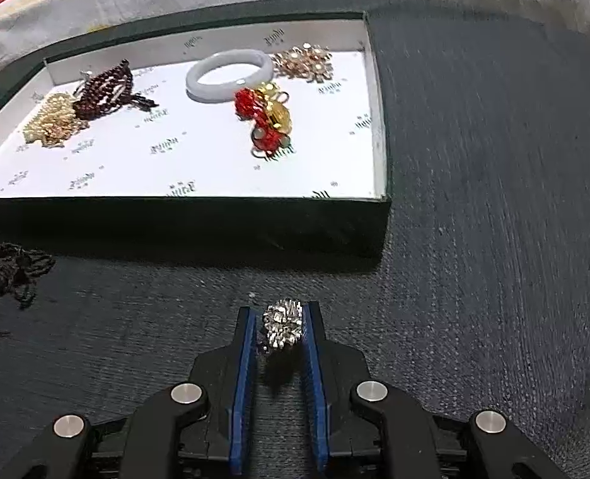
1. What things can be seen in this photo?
Jewellery, an open box, dark cloth, gripper jaws
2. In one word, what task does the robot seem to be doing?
Sorting
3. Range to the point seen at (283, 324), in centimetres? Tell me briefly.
It's about 13.2cm away.
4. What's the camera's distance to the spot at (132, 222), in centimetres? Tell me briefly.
Looks like 16.6cm.
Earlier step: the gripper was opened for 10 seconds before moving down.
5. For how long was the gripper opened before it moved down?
10 seconds
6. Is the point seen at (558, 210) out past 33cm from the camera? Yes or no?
no
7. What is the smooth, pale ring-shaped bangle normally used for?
It is worn around the wrist as an ornament.
